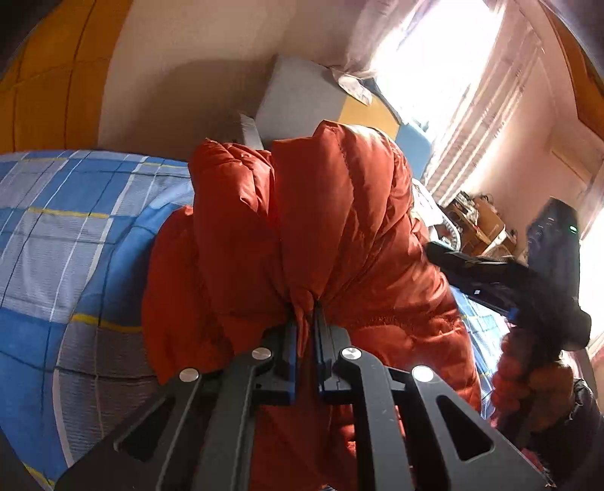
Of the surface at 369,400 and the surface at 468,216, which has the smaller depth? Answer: The surface at 369,400 is closer.
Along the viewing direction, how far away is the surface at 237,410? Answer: Estimated at 6cm.
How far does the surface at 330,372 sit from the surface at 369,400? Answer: It comes to 2cm.
